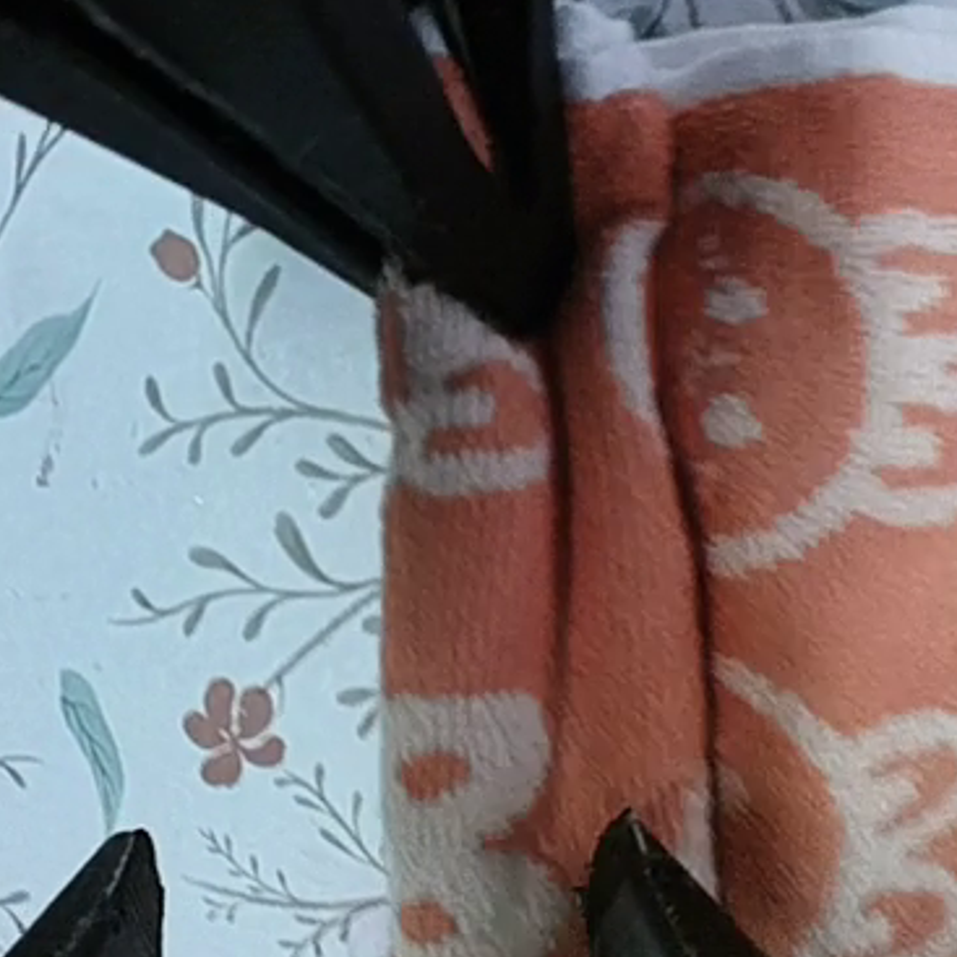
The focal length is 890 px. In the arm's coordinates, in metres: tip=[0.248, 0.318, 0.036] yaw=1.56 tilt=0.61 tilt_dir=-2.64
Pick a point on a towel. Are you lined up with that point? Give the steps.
Towel: at (791, 559)
Spot straight below the gripper: (380, 864)
Error right in the picture ≈ 0.047 m
Error up in the picture ≈ 0.036 m
Picture right, in the arm's axes = (cos(yaw), sin(yaw)) = (cos(1.56), sin(1.56)) = (0.011, 1.000)
Picture up, in the arm's axes = (-sin(yaw), cos(yaw)) = (-1.000, 0.011)
Move = error right · picture right + error up · picture up = 0.047 · (0.011, 1.000) + 0.036 · (-1.000, 0.011) = (-0.035, 0.047) m
Goal = tip + move = (0.248, 0.318) + (-0.035, 0.047) = (0.213, 0.365) m
Distance to move = √((-0.035)² + 0.047²) = 0.059 m
Lined up (within 0.02 m)? 0.059 ≥ 0.02, so no
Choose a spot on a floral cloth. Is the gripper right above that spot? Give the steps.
Floral cloth: at (79, 441)
Spot straight below the gripper: (380, 864)
Error right in the picture ≈ -0.063 m
Error up in the picture ≈ 0.053 m
Picture right, in the arm's axes = (cos(yaw), sin(yaw)) = (cos(1.56), sin(1.56)) = (0.011, 1.000)
Picture up, in the arm's axes = (-sin(yaw), cos(yaw)) = (-1.000, 0.011)
Move = error right · picture right + error up · picture up = -0.063 · (0.011, 1.000) + 0.053 · (-1.000, 0.011) = (-0.054, -0.062) m
Goal = tip + move = (0.248, 0.318) + (-0.054, -0.062) = (0.194, 0.256) m
Distance to move = √((-0.054)² + (-0.062)²) = 0.082 m
Lined up (within 0.02 m)? 0.082 ≥ 0.02, so no
